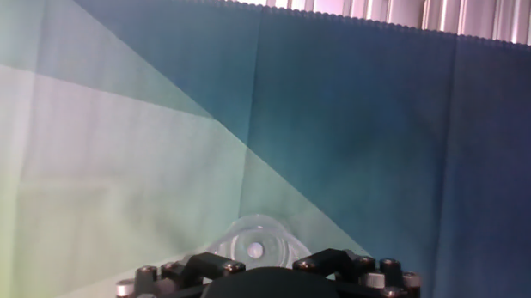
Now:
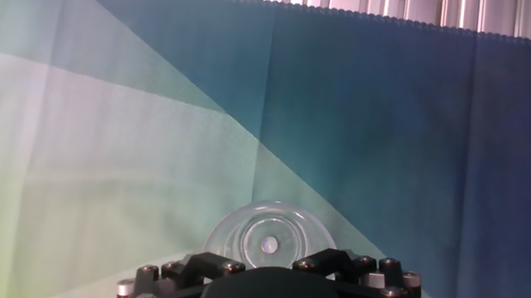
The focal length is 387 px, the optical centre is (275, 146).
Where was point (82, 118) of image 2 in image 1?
[72, 127]
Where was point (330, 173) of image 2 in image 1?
[315, 176]
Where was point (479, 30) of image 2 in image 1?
[460, 33]
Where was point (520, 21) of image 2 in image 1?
[498, 23]
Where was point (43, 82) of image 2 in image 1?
[30, 91]
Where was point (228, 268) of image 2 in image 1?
on the gripper
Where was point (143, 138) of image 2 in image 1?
[133, 145]
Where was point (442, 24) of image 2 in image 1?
[424, 26]
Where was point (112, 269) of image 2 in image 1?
[108, 271]
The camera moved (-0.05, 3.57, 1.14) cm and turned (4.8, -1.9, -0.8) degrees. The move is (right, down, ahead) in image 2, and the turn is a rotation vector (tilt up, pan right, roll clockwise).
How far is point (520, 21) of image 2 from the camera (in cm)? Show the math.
Match in image 1: (498, 23)
Lens distortion: small
Corrected for the turn = (498, 23) rotated by (-4.8, 1.9, 0.8) degrees = (512, 59)
Parallax in y = 59 - 21 = 38 px
Pixels from centre = 59 - 146 = -87 px
Depth = (focal length · move down - pixels from centre · move ahead) / parallax = (387 · 3.57 - (-87) · 1.14) / 38 = (1381.59 - (-99.18)) / 38 = 1480.77 / 38 = 39.0 cm
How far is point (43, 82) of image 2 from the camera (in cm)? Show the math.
Match in image 1: (30, 91)
Lens distortion: small
Corrected for the turn = (30, 91) rotated by (-4.8, 1.9, 0.8) degrees = (50, 121)
Parallax in y = 121 - 82 = 39 px
Pixels from centre = 121 - 146 = -25 px
Depth = (focal length · move down - pixels from centre · move ahead) / parallax = (387 · 3.57 - (-25) · 1.14) / 39 = (1381.59 - (-28.5)) / 39 = 1410.09 / 39 = 36.2 cm
